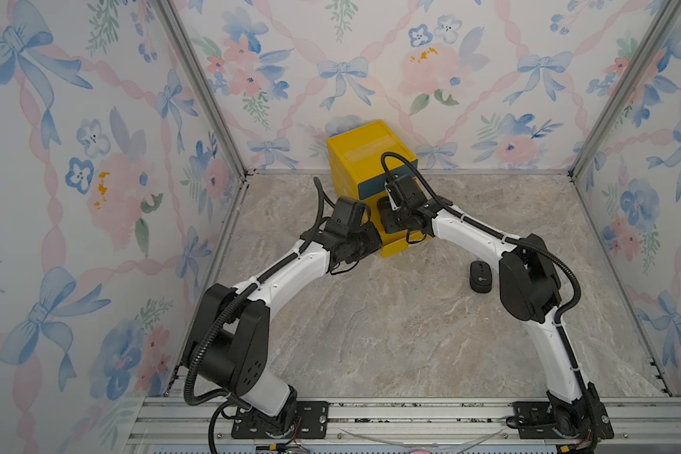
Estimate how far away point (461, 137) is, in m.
1.166
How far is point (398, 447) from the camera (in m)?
0.726
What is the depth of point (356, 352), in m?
0.852
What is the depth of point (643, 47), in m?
0.905
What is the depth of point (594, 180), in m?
1.187
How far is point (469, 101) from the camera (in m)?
1.067
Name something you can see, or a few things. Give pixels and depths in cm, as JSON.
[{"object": "black computer mouse", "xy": [481, 271], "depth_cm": 96.7}, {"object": "aluminium base rail", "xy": [625, 433], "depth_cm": 74.4}]
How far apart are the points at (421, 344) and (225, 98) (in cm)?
89.0
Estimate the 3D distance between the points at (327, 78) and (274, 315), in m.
0.729
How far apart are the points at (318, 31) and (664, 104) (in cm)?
89.9
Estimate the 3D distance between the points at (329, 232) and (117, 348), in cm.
48.9
